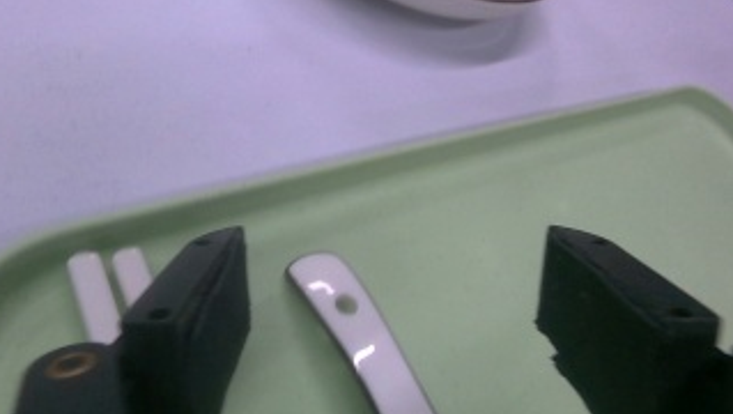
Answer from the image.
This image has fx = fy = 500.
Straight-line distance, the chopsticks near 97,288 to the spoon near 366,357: 7 cm.
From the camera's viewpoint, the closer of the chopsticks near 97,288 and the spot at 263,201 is the chopsticks near 97,288.
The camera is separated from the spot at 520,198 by 20 cm.
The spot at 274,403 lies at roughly 12 cm from the camera.
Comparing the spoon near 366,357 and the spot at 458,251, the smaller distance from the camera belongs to the spoon near 366,357.
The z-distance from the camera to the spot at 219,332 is 8 cm.
